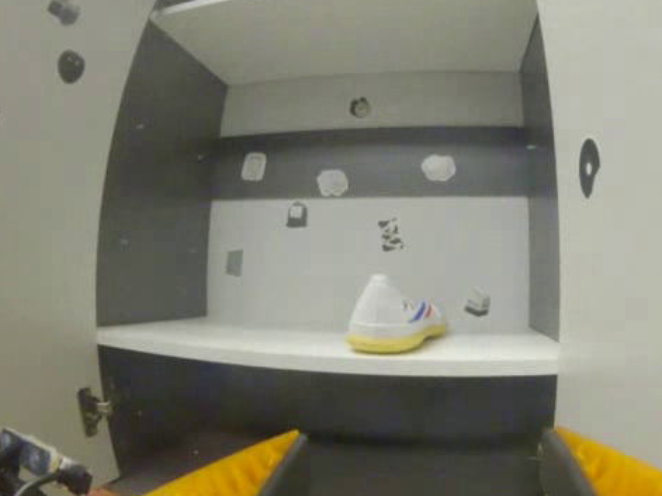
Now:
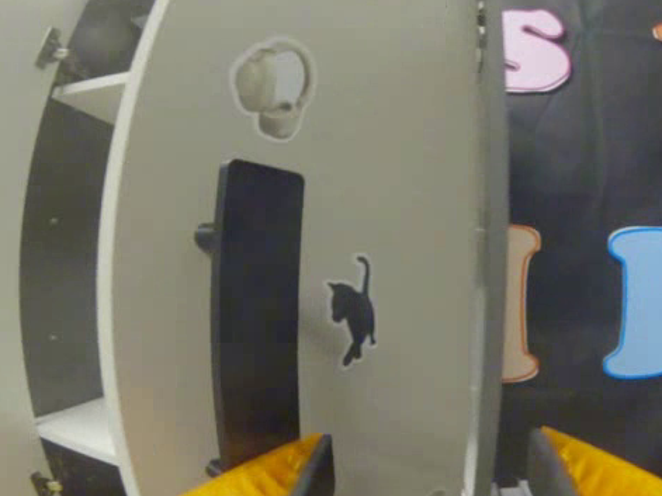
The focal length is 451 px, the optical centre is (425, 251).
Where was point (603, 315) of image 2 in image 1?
hidden
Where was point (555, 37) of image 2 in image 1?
hidden
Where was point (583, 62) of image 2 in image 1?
hidden
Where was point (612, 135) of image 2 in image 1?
hidden
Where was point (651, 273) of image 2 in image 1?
out of view
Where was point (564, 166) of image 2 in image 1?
hidden
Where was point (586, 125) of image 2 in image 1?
hidden
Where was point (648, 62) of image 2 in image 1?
out of view
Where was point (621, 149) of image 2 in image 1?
hidden
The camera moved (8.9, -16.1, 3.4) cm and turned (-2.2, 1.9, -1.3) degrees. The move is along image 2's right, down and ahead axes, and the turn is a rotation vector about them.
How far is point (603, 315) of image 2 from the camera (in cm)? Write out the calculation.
In image 1: hidden, so can't triangulate
Depth by eye ≈ 77.7 cm
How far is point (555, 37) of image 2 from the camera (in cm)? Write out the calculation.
In image 1: hidden, so can't triangulate
Depth by eye ≈ 79.5 cm
